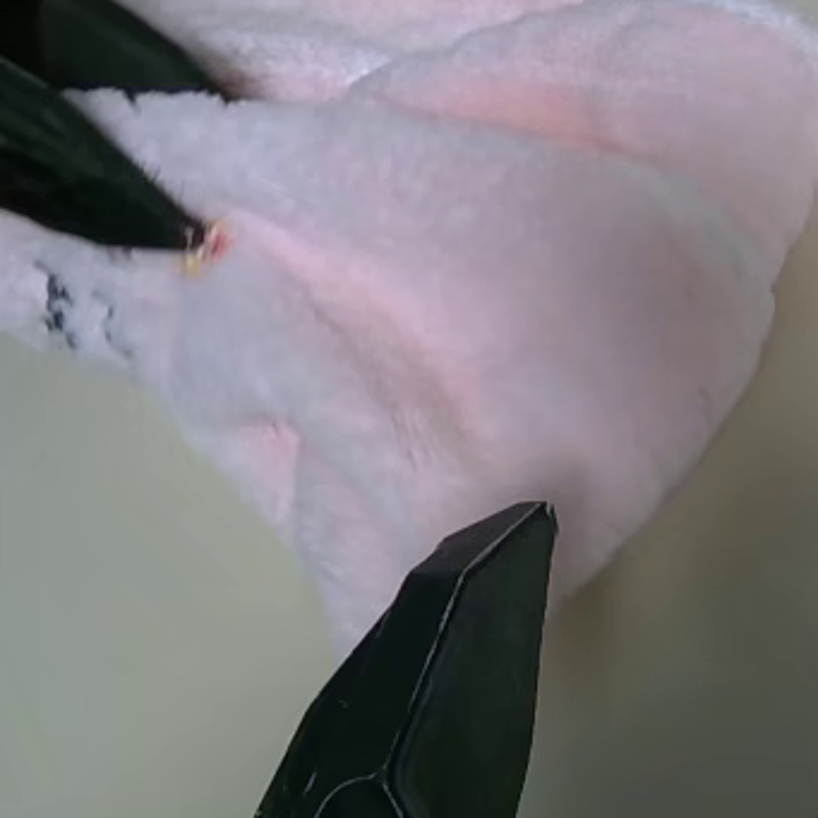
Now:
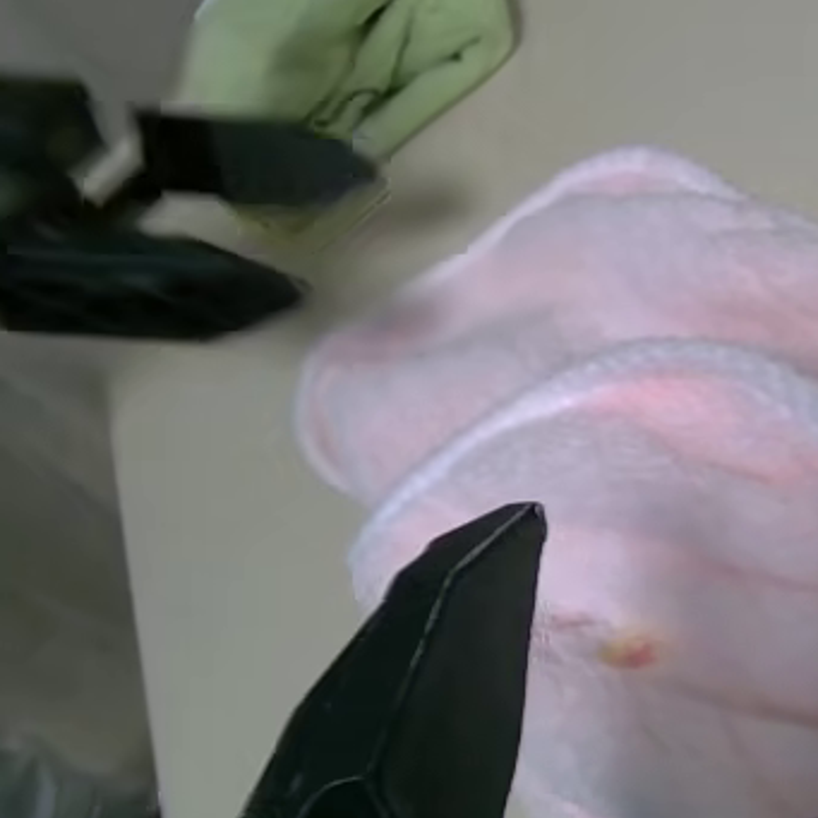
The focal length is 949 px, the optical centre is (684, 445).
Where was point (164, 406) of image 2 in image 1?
out of view
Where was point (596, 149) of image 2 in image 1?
out of view
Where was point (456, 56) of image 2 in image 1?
out of view
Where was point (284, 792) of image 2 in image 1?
on the gripper
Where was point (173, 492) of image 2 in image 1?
out of view
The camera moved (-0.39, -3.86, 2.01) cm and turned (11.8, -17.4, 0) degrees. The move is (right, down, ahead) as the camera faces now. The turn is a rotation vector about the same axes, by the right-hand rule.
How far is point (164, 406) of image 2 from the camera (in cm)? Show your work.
Same point in image 1: out of view, so can't triangulate
Depth ~ 35.2 cm
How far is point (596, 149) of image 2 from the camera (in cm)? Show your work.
Same point in image 1: out of view, so can't triangulate
Depth ~ 33.5 cm
